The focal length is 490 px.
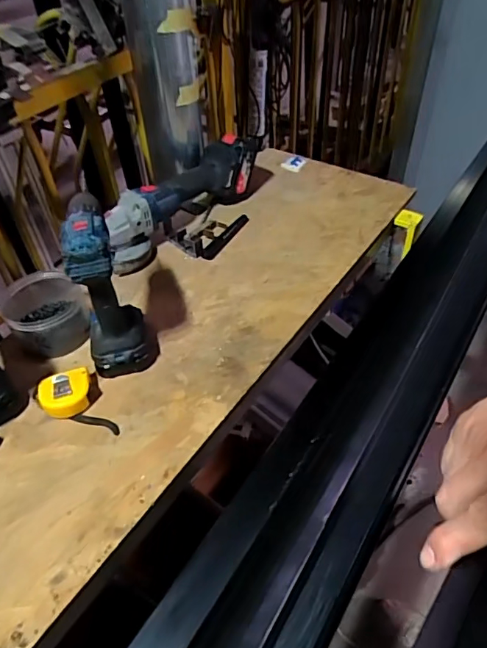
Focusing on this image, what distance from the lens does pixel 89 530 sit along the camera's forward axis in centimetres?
53.8

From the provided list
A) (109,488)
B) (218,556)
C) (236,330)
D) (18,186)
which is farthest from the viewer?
(18,186)

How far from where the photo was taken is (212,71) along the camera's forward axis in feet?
4.301

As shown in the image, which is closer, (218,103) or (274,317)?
(274,317)

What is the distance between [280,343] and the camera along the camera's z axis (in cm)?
72.0

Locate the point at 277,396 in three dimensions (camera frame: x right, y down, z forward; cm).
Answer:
(7.5, 16.0, 107.3)

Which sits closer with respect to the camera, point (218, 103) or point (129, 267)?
point (129, 267)

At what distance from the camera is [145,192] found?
2.758 feet

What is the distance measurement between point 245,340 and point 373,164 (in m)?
2.046

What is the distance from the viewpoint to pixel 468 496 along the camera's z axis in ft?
0.971

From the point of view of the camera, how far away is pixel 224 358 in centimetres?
70.3

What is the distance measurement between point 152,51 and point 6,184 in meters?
1.201

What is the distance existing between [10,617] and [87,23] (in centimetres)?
92.3

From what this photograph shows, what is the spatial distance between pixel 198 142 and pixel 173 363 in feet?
1.591

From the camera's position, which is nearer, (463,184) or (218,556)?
(218,556)

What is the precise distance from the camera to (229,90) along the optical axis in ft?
4.504

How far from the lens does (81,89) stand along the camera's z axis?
965 mm

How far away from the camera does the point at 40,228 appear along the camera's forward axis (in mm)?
1958

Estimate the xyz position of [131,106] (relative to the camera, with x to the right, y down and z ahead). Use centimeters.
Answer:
(-24.7, -47.9, 107.2)

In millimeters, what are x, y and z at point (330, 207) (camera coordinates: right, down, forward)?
(172, -231, 963)

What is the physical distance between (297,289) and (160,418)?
31.2 centimetres

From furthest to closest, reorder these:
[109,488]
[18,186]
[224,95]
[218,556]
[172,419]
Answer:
1. [18,186]
2. [224,95]
3. [172,419]
4. [109,488]
5. [218,556]

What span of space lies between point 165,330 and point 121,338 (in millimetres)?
104
